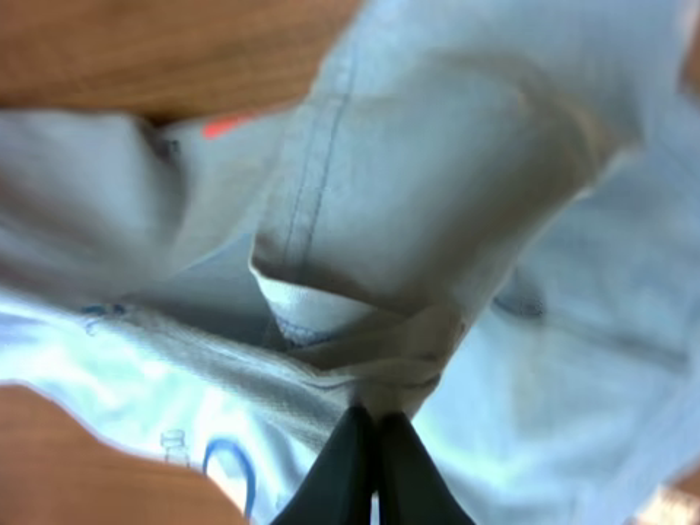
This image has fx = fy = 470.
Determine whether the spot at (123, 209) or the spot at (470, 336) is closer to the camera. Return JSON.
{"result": "spot at (470, 336)"}
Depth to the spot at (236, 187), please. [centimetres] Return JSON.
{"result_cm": 22.9}
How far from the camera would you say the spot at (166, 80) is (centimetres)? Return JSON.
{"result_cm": 22.0}
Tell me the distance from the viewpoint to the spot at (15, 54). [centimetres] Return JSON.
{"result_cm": 24.2}
